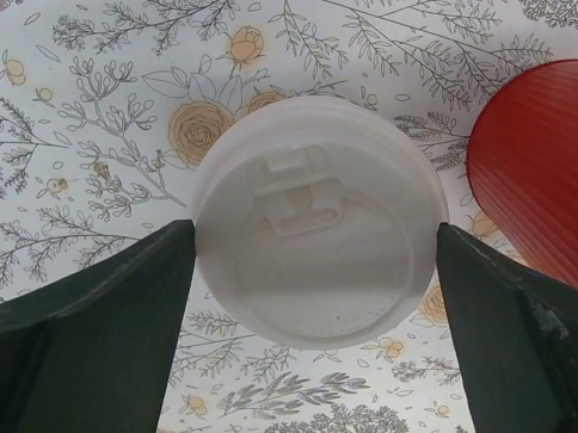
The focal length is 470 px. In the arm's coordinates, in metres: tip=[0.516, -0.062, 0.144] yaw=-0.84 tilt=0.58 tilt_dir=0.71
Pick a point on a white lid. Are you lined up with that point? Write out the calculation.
White lid: pixel (320, 205)
Spot straight below the gripper: (315, 233)
Offset right in the picture ≈ 0.002 m
Offset up in the picture ≈ 0.011 m
Picture right, in the arm's axes = (cos(yaw), sin(yaw)) = (cos(-0.84), sin(-0.84)) = (0.667, -0.745)
Picture up, in the arm's axes = (-sin(yaw), cos(yaw)) = (0.745, 0.667)
Move = offset right × picture right + offset up × picture up = 0.002 × (0.667, -0.745) + 0.011 × (0.745, 0.667) = (0.010, 0.006) m
Target = tip + move = (0.516, -0.062) + (0.010, 0.006) = (0.526, -0.056) m
Distance to move = √(0.010² + 0.006²) = 0.012 m
Lined up (within 0.02 m)? 0.012 < 0.02, so yes
